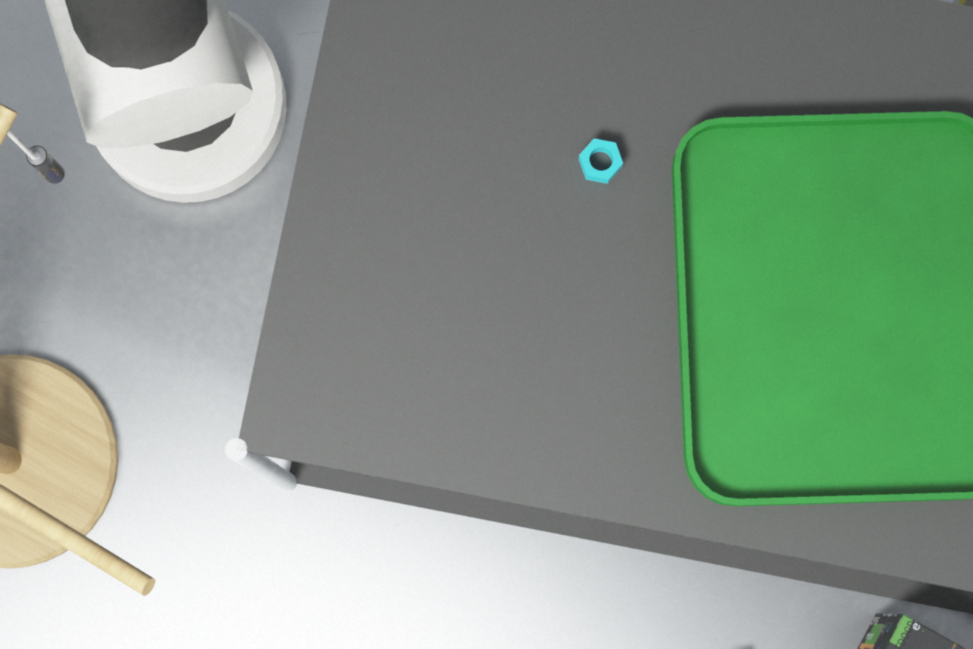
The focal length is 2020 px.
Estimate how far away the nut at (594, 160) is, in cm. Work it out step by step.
True size ~ 2.2 cm
Opposite edges: (579, 157), (621, 165)
Size in the image = sqrt((621 - 579)**2 + (165 - 157)**2) = 43 px
Distance = focal length * true size / size in the image = 2020 * 2.2 / 43 = 103.3 cm
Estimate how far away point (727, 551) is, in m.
1.275
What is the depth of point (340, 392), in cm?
101.7
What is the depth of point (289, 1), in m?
1.332
